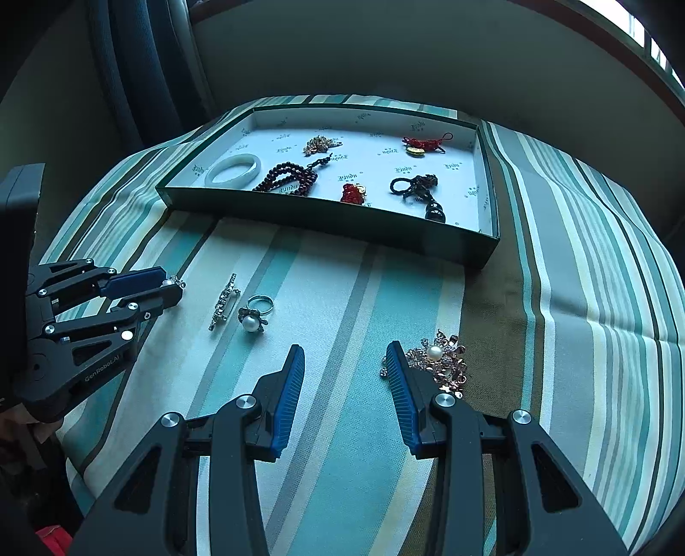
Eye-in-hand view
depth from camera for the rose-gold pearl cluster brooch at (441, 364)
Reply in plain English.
The distance from the camera to the rose-gold pearl cluster brooch at (441, 364) is 5.3 in.

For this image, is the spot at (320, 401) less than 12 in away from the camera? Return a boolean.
True

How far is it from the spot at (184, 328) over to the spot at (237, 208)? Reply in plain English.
The actual distance between the spot at (184, 328) and the spot at (237, 208) is close to 4.4 in.

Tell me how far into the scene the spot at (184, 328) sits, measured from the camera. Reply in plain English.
From the viewpoint of this photo, the spot at (184, 328) is 6.6 in away.

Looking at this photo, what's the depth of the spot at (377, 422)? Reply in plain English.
Seen from the camera, the spot at (377, 422) lies at a depth of 5.1 in.

